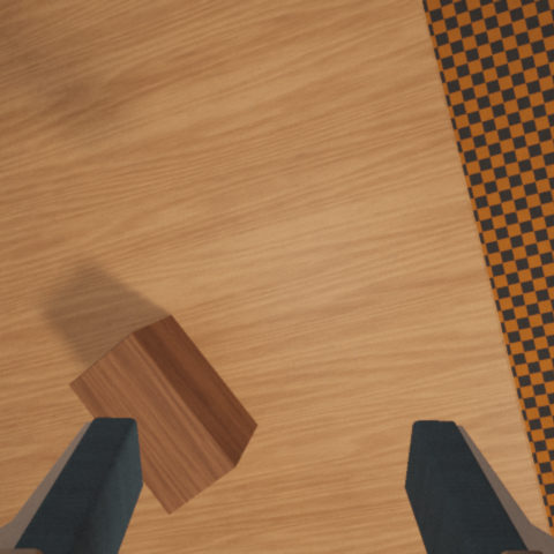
How far forward is pixel x=209, y=155, measured from the fingertips along where the gripper points? A rough figure will do. Spell it out.
Nineteen centimetres.
How far is the block from my fingertips? A rough figure will do. Spell it out.
Fourteen centimetres.
Give the straight-line distance between pixel x=284, y=517 and the tool tip. A rough figure will do. Spell it out.
Twenty-one centimetres.
